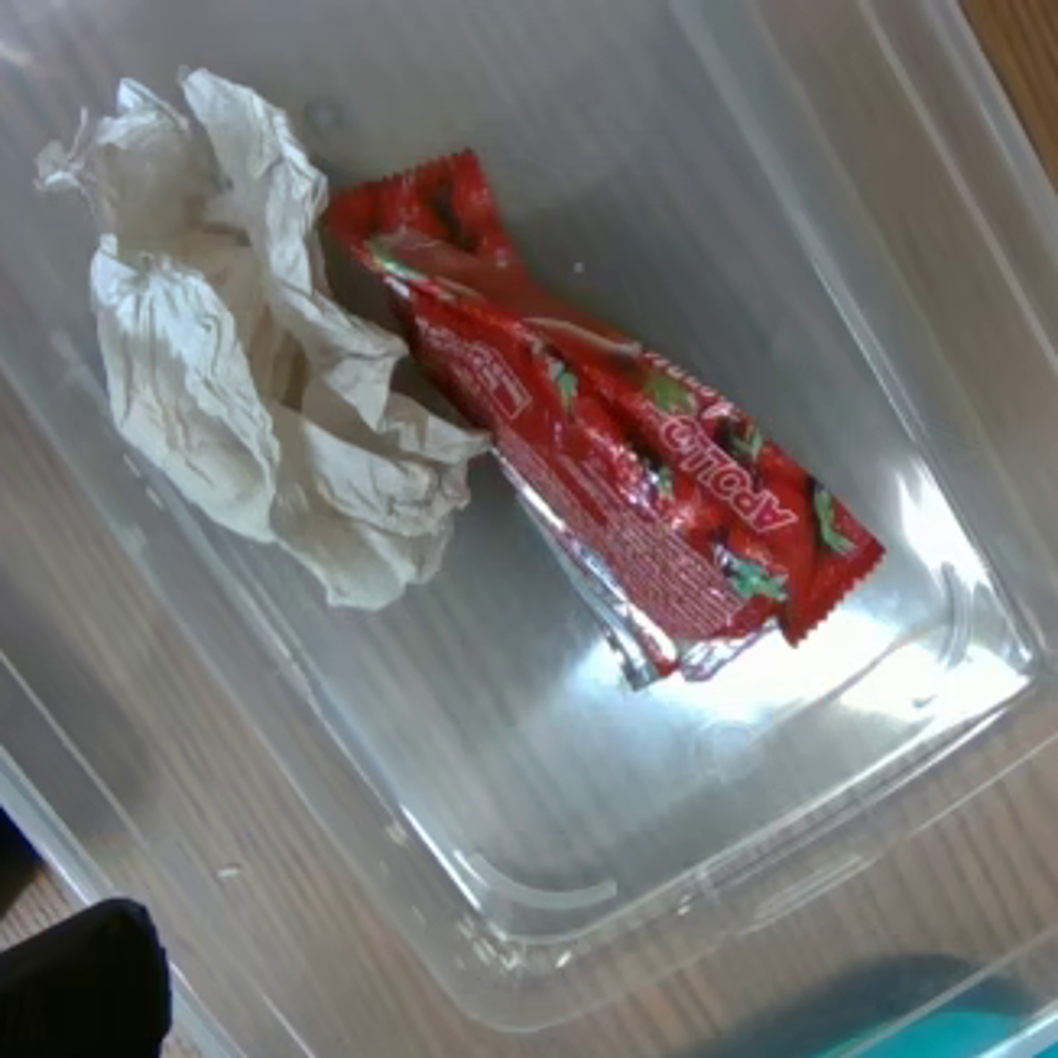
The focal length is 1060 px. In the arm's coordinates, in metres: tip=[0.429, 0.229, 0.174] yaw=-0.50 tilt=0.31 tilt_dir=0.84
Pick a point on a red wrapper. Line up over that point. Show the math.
Red wrapper: at (709, 537)
Where the gripper would land: (622, 627)
Offset right in the picture ≈ 0.018 m
Offset up in the picture ≈ 0.023 m
Picture right, in the arm's axes = (cos(yaw), sin(yaw)) = (cos(-0.50), sin(-0.50)) = (0.878, -0.479)
Picture up, in the arm's axes = (-sin(yaw), cos(yaw)) = (0.479, 0.878)
Move = offset right · picture right + offset up · picture up = 0.018 · (0.878, -0.479) + 0.023 · (0.479, 0.878) = (0.027, 0.012) m
New position = tip + move = (0.429, 0.229) + (0.027, 0.012) = (0.456, 0.241) m
Length of the move = √(0.027² + 0.012²) = 0.030 m
Lined up already (within 0.02 m)? 0.030 ≥ 0.02, so no
